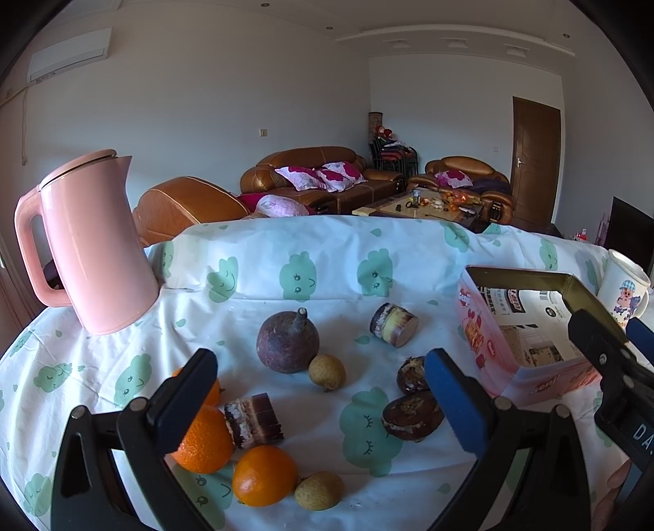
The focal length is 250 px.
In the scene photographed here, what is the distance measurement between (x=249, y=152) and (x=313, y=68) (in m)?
1.694

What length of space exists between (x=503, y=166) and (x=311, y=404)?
4.495 metres

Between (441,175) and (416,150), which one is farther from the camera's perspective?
(416,150)

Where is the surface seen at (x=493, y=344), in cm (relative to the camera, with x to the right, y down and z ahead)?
(13.5, 5.1, 15.6)

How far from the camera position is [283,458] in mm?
109

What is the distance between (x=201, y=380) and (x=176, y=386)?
1.4 centimetres

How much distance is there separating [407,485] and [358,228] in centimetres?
27.0

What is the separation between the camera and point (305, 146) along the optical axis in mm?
2967

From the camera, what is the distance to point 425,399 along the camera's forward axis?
0.136 meters

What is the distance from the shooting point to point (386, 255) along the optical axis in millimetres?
284

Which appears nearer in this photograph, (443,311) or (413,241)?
(443,311)

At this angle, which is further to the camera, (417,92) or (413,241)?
(417,92)

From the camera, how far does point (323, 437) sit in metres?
0.143

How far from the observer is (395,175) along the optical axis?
10.655 ft

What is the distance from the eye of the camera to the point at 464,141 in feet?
10.258

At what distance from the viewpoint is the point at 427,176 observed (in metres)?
3.127

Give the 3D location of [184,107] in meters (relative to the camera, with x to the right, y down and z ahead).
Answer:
(-1.245, -1.578, 1.637)

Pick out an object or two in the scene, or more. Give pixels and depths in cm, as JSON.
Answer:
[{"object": "purple fruit", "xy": [287, 342], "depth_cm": 17.4}]
